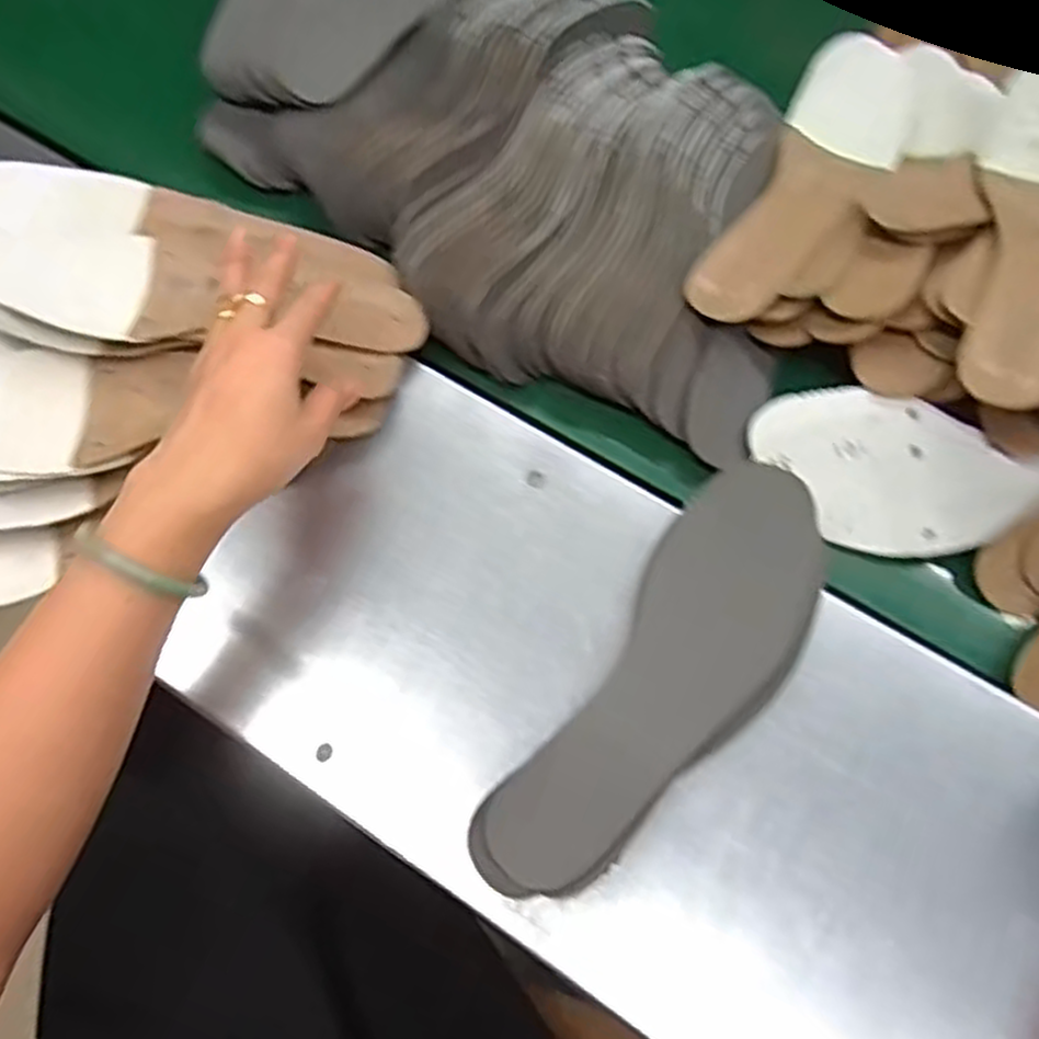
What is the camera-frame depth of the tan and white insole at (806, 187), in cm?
56.5
